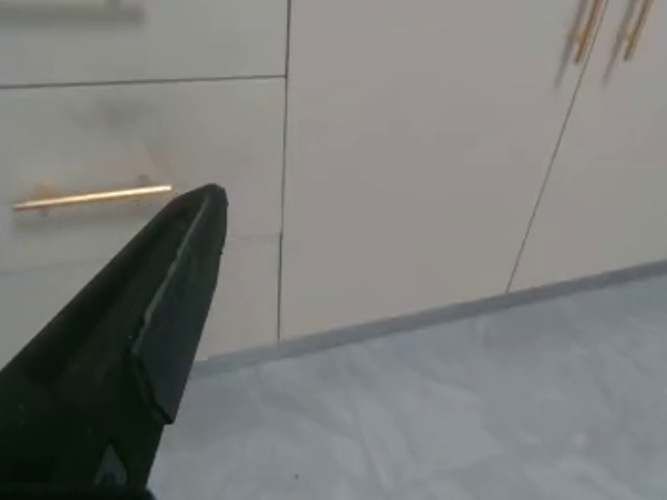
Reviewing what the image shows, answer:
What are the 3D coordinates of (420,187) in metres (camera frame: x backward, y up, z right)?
(-0.879, 0.090, 0.126)

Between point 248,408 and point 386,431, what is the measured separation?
0.221 m

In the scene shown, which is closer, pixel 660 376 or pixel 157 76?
pixel 157 76

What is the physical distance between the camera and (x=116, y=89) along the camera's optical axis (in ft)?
2.098

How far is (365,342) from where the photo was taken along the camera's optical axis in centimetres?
111.7

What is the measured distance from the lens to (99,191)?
2.349ft

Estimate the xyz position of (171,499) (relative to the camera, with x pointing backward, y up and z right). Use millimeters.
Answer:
(-900, -342, -219)

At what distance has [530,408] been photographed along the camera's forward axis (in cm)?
104.4

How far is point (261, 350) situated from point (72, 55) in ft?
1.910

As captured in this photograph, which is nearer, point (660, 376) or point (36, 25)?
point (36, 25)

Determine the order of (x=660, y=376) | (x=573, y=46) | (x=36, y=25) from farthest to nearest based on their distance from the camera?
(x=660, y=376), (x=573, y=46), (x=36, y=25)

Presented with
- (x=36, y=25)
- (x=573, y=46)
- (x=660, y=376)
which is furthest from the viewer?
(x=660, y=376)

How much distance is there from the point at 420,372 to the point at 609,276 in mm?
509

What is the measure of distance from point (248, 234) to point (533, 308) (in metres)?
0.653

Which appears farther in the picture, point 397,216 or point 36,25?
point 397,216

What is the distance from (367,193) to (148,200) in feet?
0.924

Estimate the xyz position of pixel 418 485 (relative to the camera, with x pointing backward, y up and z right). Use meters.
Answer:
(-0.939, -0.357, 0.130)

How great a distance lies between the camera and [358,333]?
3.657ft

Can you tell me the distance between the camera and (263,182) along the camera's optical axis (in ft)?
2.563

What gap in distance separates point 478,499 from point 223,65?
28.16 inches

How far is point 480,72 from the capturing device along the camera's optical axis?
30.22 inches

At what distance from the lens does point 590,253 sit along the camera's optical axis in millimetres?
1132

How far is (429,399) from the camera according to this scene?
3.433ft
